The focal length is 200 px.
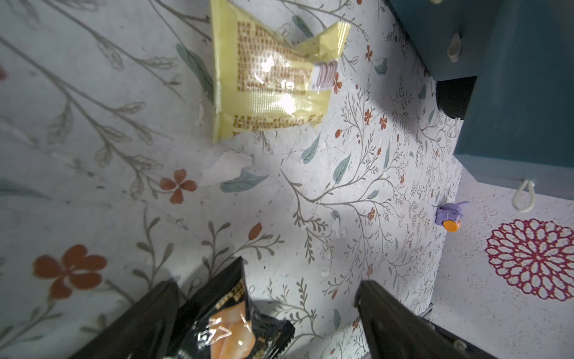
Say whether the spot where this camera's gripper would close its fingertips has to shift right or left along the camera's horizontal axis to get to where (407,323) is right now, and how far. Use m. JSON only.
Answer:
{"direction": "right", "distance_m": 0.046}

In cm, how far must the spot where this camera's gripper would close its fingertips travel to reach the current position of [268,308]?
5.9

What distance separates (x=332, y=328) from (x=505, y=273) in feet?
2.019

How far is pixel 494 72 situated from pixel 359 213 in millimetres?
137

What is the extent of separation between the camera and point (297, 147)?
0.139m

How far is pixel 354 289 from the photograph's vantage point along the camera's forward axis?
22.4 cm

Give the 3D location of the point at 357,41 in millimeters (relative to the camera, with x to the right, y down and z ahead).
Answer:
(71, -107, 167)

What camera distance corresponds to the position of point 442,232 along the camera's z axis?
1.776 feet

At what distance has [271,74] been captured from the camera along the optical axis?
0.088 metres

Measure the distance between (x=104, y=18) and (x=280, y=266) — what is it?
149 mm

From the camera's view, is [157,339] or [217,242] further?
[217,242]

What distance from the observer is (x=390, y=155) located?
24.3cm

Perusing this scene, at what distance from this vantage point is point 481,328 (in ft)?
1.710

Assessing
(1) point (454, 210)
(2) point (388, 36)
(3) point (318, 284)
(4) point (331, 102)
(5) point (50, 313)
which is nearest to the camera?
(5) point (50, 313)

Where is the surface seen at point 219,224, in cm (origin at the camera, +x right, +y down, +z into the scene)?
(-2.9, 2.4, 10.9)

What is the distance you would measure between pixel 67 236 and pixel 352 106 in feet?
0.637

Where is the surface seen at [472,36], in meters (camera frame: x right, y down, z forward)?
(0.198, -0.130, 0.198)

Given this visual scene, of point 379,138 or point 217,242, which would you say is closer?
point 217,242

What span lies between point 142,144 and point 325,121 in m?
0.122

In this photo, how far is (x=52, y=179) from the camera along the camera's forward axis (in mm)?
68

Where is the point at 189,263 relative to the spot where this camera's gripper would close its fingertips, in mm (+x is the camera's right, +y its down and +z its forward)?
(-41, -11, 5)

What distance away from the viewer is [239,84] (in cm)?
8.5

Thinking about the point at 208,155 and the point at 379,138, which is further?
the point at 379,138

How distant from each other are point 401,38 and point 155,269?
291 millimetres

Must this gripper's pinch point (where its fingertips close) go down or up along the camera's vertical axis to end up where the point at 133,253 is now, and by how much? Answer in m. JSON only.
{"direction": "up", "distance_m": 0.021}

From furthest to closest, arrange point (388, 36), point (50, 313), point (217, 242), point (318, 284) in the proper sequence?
point (388, 36)
point (318, 284)
point (217, 242)
point (50, 313)

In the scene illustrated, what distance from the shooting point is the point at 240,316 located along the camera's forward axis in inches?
4.07
